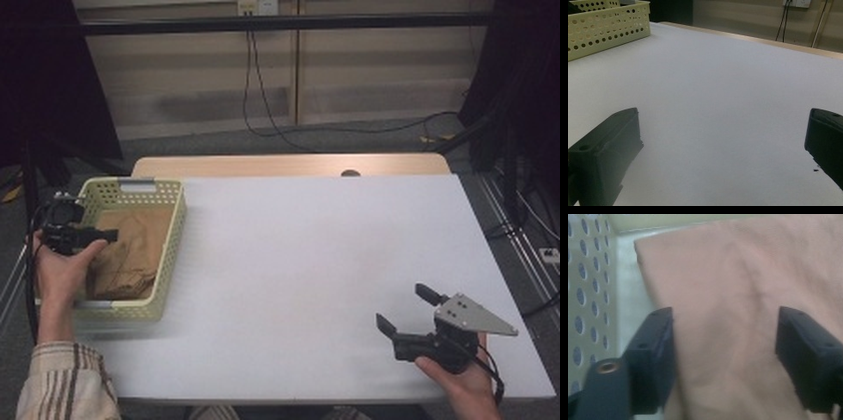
point x=618, y=383 camera distance = 6.1 cm
the tan cloth at x=755, y=273 camera distance = 15.1 cm
point x=709, y=366 camera distance = 11.1 cm
point x=773, y=407 camera distance = 9.8 cm
point x=785, y=214 camera distance = 17.9 cm
point x=773, y=243 camera distance = 16.9 cm
point x=826, y=230 depth from viewpoint = 17.1 cm
point x=667, y=279 depth value = 14.8 cm
